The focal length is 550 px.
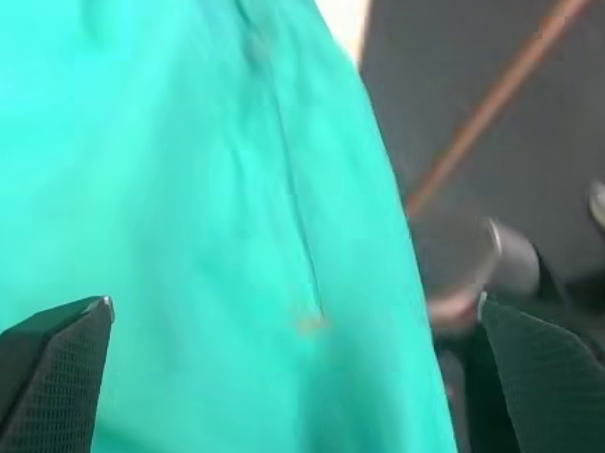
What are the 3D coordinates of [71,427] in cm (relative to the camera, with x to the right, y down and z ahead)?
(-3.5, 3.1, 7.8)

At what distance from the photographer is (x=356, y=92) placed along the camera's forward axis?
0.740 feet

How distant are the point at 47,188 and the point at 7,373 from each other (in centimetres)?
11.3

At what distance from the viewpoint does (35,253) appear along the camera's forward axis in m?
0.16

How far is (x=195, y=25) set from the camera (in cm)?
22.2

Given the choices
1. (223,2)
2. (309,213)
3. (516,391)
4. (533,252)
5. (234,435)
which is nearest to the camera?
(516,391)

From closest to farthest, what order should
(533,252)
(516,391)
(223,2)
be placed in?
(516,391)
(223,2)
(533,252)

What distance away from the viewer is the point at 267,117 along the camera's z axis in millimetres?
213

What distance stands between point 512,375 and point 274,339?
0.08m

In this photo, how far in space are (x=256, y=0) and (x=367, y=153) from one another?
94mm

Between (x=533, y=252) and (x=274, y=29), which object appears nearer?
(x=274, y=29)

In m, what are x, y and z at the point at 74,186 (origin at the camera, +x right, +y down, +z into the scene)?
(-0.073, -0.013, 0.170)

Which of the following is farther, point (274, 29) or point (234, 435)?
point (274, 29)

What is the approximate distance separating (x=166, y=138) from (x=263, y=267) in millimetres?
59

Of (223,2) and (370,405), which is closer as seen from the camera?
(370,405)

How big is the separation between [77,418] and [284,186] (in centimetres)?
12.7

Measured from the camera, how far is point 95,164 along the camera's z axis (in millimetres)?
176

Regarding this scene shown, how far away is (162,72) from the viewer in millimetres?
203

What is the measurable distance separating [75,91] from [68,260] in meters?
0.07

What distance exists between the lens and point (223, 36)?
0.747 ft

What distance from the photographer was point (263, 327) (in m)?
0.17

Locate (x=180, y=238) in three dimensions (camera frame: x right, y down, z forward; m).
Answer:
(-0.040, 0.004, 0.174)

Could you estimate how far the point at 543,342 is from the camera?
8.8 cm
